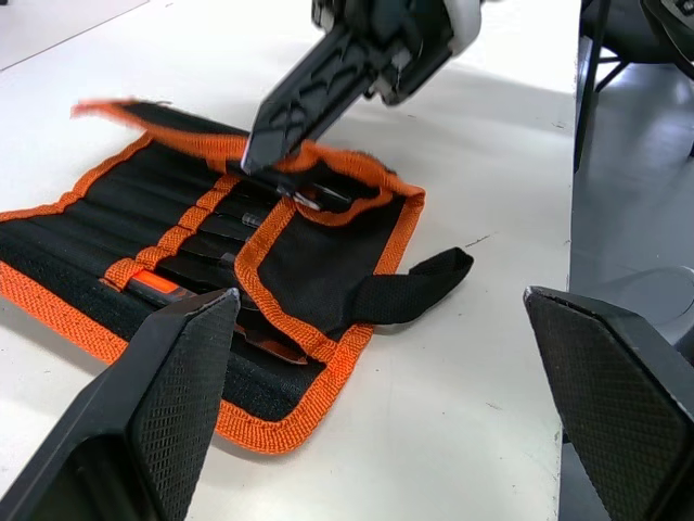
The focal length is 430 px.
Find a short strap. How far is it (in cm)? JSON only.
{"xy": [418, 287], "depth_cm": 17.6}
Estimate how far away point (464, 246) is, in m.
0.20
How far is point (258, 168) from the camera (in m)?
0.19
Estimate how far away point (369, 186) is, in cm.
20.9
